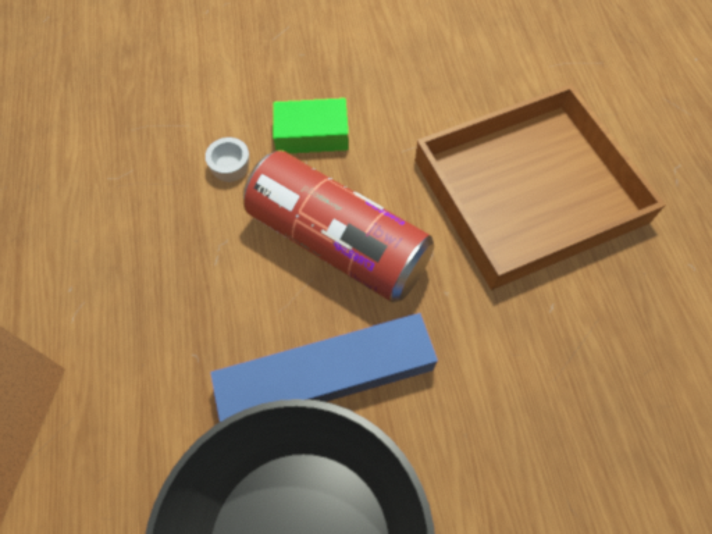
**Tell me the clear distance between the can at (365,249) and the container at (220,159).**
Roughly 2.7 cm

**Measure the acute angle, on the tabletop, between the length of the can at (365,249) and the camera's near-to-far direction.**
Roughly 56°

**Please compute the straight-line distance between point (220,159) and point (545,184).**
Roughly 25.8 cm

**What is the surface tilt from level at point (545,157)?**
Roughly 0°

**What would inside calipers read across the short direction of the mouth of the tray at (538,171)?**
Roughly 11.7 cm

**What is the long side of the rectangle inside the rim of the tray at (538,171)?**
Roughly 13.0 cm

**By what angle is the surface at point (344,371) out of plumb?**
Roughly 90°

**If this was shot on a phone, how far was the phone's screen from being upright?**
Roughly 64°

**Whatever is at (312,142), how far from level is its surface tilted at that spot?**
Roughly 89°

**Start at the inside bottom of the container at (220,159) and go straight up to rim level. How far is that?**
Roughly 1.3 cm

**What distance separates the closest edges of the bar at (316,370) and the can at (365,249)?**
Roughly 1.3 cm

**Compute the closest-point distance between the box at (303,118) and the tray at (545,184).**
Roughly 5.4 cm

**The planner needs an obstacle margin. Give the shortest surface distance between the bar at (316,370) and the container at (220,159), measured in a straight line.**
Roughly 15.3 cm

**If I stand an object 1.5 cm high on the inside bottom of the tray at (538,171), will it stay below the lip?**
Yes

